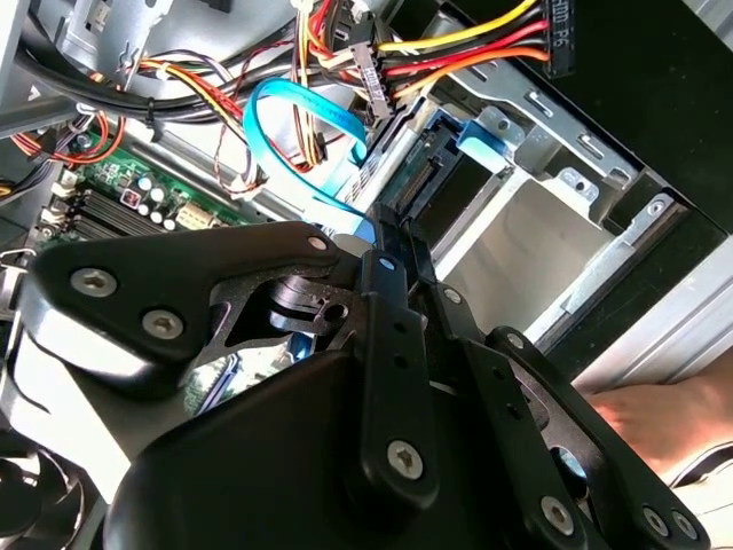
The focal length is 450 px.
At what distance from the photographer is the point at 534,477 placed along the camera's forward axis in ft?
0.234

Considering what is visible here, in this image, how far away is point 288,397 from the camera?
0.075m

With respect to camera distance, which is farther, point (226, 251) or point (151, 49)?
point (151, 49)

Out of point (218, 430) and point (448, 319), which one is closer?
point (218, 430)

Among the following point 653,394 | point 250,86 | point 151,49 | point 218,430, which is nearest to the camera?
point 218,430

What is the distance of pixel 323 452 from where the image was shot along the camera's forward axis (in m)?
0.069

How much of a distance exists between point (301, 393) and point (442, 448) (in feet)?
0.086

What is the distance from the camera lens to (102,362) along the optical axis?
0.223 ft

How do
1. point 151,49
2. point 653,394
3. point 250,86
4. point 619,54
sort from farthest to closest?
point 653,394 > point 151,49 > point 250,86 > point 619,54

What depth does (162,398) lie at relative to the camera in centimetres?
7.2

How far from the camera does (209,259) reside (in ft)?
0.296

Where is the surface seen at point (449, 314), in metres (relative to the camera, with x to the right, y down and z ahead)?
(0.021, 0.011, 0.115)

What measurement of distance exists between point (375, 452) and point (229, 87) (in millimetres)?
216

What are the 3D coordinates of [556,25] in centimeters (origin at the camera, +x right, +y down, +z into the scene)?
(4.4, -5.7, 10.4)

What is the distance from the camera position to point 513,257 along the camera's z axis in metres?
0.246

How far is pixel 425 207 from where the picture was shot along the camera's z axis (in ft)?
0.534

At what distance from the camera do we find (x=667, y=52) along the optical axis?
12.2 cm

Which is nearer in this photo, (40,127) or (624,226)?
(624,226)

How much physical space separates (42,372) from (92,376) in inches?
0.41

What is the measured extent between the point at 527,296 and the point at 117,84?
8.87 inches

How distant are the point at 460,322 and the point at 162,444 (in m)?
0.075

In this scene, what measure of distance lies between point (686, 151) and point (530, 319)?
0.079 metres

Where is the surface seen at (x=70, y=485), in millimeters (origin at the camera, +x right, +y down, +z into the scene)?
(-211, 153, 322)
